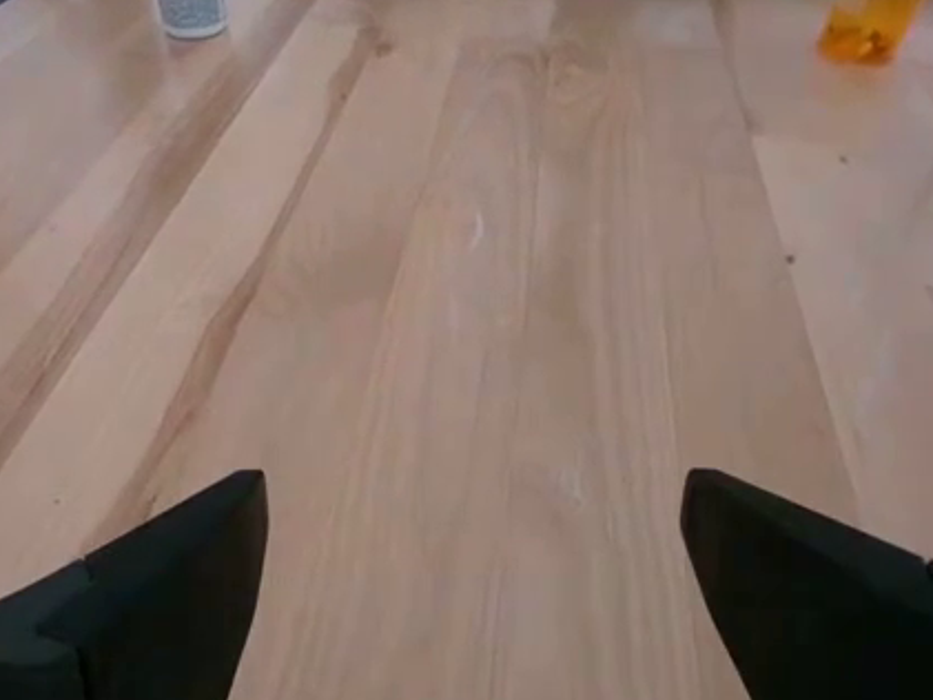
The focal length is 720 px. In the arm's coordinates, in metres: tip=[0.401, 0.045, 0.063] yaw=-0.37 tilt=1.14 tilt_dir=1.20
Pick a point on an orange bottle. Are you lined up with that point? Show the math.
Orange bottle: at (876, 29)
Going straight down, the gripper lands at: (456, 686)
Gap right in the picture ~ 0.229 m
Gap up in the picture ~ 0.319 m
Picture right, in the arm's axes = (cos(yaw), sin(yaw)) = (cos(-0.37), sin(-0.37)) = (0.932, -0.362)
Picture up, in the arm's axes = (-sin(yaw), cos(yaw)) = (0.362, 0.932)
Move = gap right * picture right + gap up * picture up = 0.229 * (0.932, -0.362) + 0.319 * (0.362, 0.932) = (0.329, 0.214) m
Goal = tip + move = (0.401, 0.045) + (0.329, 0.214) = (0.730, 0.259) m
Length of the move = sqrt(0.329**2 + 0.214**2) = 0.392 m
Lined up (within 0.02 m)? 0.392 >= 0.02, so no
